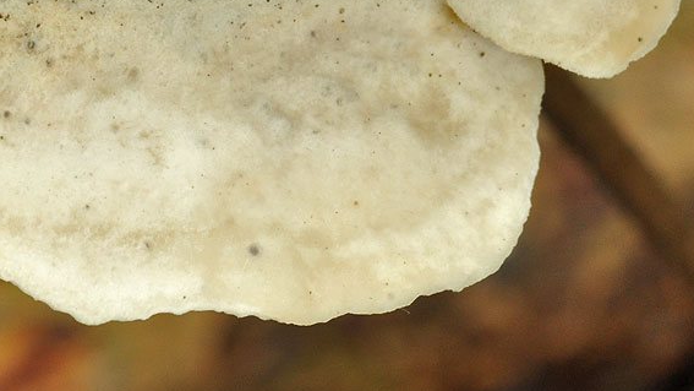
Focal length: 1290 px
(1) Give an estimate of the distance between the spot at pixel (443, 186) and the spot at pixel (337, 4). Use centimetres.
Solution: 1 cm
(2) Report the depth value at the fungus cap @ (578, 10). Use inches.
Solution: 3 in
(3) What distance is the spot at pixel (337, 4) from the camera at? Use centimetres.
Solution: 7 cm
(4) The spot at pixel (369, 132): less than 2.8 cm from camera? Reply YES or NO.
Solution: NO
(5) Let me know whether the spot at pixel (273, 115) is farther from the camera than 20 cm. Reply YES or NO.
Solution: NO
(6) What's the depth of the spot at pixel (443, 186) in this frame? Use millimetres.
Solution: 72 mm
